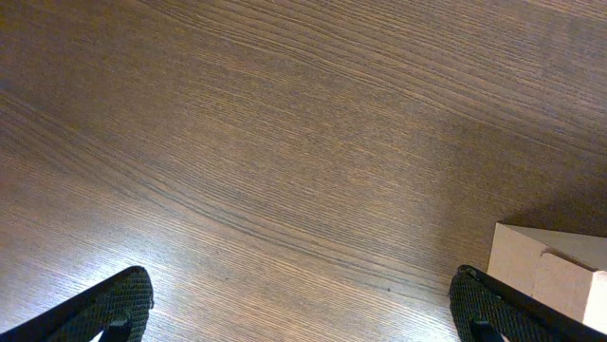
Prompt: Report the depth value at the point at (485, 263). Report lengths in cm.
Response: 27.0 cm.

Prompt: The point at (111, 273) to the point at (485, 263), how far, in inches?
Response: 14.0 in.

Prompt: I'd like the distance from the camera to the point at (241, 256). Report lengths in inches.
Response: 11.5 in.

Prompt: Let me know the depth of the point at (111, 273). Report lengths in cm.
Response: 30.6 cm.

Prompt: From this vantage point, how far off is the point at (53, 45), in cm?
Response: 29.5 cm.

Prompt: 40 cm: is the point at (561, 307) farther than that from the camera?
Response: No.

